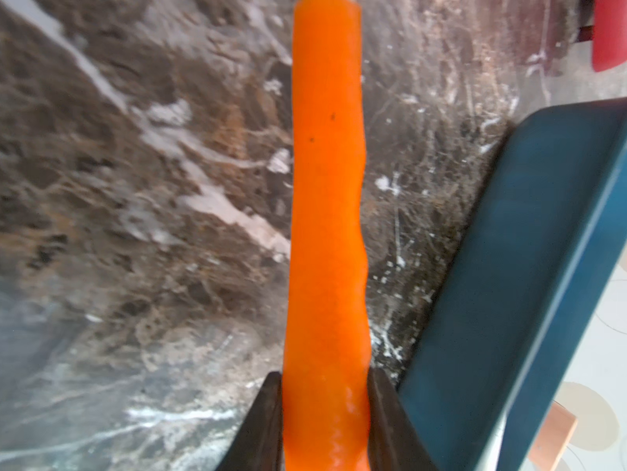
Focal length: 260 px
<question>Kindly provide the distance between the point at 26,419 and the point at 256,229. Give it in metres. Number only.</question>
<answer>0.091</answer>
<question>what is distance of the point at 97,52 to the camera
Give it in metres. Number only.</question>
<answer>0.073</answer>
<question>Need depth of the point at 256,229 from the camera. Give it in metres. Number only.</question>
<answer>0.112</answer>
